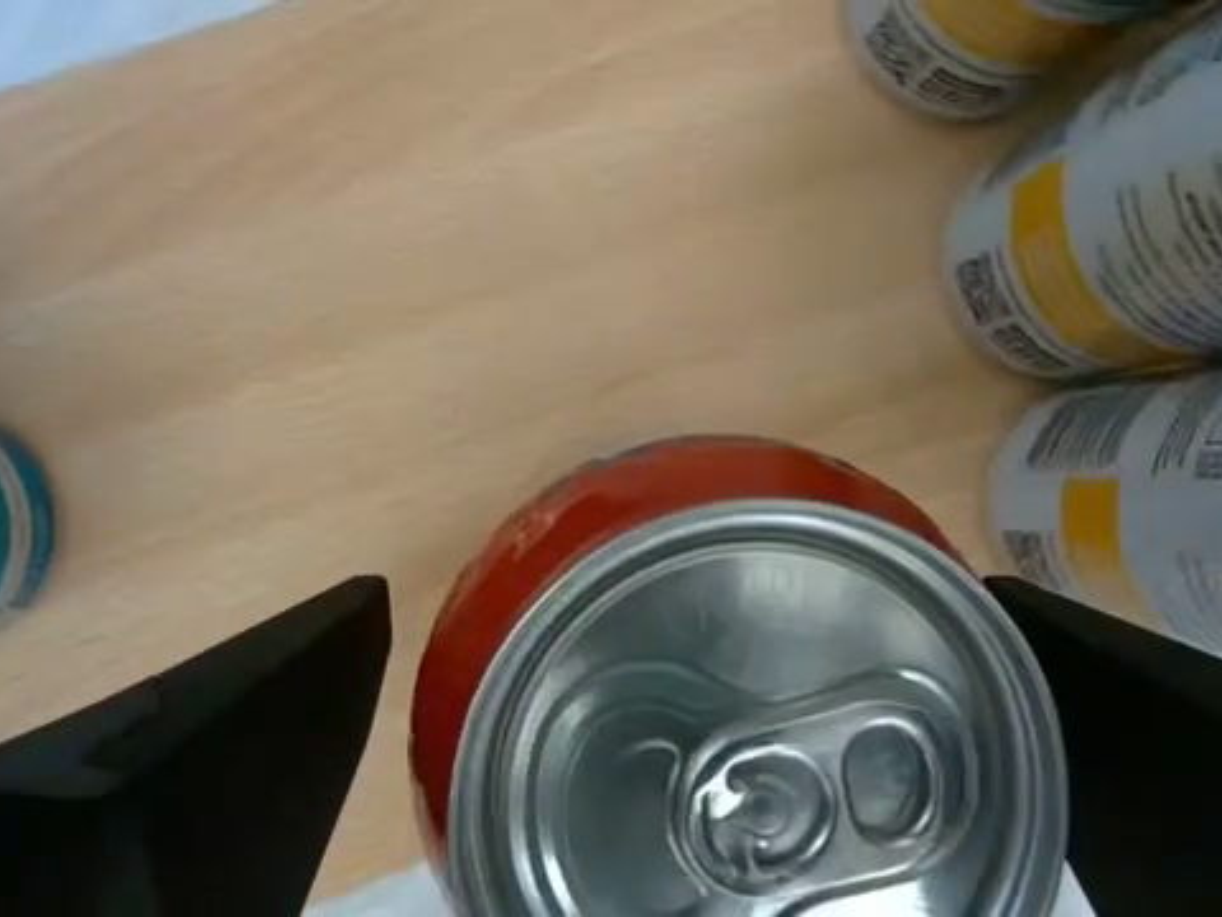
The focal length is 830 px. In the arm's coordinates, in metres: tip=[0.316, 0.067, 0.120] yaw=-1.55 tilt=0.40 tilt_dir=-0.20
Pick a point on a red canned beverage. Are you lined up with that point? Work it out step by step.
Red canned beverage: pixel (719, 689)
Where the gripper would land: (674, 609)
Error right in the picture ≈ -0.003 m
Error up in the picture ≈ -0.002 m
Picture right, in the arm's axes = (cos(yaw), sin(yaw)) = (cos(-1.55), sin(-1.55)) = (0.021, -1.000)
Picture up, in the arm's axes = (-sin(yaw), cos(yaw)) = (1.000, 0.021)
Move = error right · picture right + error up · picture up = -0.003 · (0.021, -1.000) + (-0.002) · (1.000, 0.021) = (-0.002, 0.003) m
Goal = tip + move = (0.316, 0.067) + (-0.002, 0.003) = (0.314, 0.070) m
Length of the move = √((-0.002)² + 0.003²) = 0.004 m
Lined up (within 0.02 m)? 0.004 < 0.02, so yes
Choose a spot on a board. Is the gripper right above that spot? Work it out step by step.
Board: pixel (416, 284)
Where the gripper would land: (674, 609)
Error right in the picture ≈ -0.045 m
Error up in the picture ≈ 0.064 m
Picture right, in the arm's axes = (cos(yaw), sin(yaw)) = (cos(-1.55), sin(-1.55)) = (0.021, -1.000)
Picture up, in the arm's axes = (-sin(yaw), cos(yaw)) = (1.000, 0.021)
Move = error right · picture right + error up · picture up = -0.045 · (0.021, -1.000) + 0.064 · (1.000, 0.021) = (0.063, 0.046) m
Goal = tip + move = (0.316, 0.067) + (0.063, 0.046) = (0.379, 0.113) m
Length of the move = √(0.063² + 0.046²) = 0.078 m
Lined up (within 0.02 m)? 0.078 ≥ 0.02, so no
